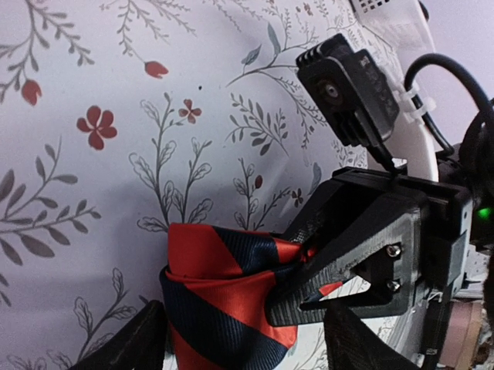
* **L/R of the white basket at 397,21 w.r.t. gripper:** right
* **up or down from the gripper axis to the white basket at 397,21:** up
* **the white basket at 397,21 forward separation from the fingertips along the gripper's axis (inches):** 12.1
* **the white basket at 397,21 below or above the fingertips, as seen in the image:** above
